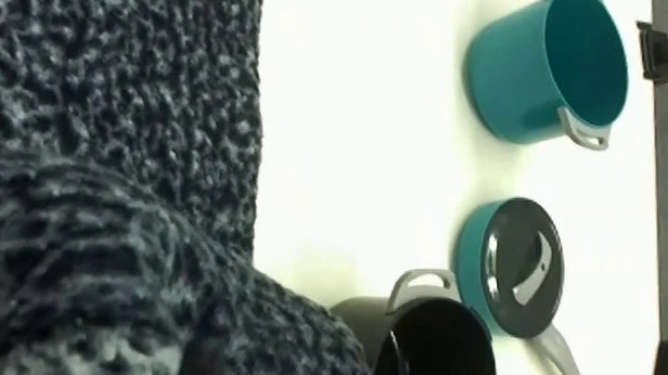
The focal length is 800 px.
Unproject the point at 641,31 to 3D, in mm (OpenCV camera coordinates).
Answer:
(319, -160, 877)

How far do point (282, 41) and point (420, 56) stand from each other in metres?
0.13

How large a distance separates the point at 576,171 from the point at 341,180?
299 mm

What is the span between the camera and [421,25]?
60.9 cm

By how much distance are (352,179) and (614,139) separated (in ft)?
1.21

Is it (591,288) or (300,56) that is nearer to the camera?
(300,56)

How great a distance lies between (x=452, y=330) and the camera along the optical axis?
1.638ft

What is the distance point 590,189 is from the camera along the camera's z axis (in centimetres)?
75.6

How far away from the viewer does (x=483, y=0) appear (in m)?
0.67

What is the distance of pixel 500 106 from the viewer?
631mm

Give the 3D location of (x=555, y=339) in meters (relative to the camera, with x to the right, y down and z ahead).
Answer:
(0.180, 0.125, 0.654)

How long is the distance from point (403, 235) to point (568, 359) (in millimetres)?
205

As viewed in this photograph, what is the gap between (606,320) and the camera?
75.0 cm

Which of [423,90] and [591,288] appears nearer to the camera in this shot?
[423,90]

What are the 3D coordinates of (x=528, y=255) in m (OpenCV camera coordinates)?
(0.148, 0.053, 0.620)

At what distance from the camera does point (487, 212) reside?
0.61m

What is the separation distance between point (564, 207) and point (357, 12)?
0.28m

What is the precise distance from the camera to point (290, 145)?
504mm

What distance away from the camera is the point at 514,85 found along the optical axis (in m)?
0.62

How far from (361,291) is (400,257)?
45mm
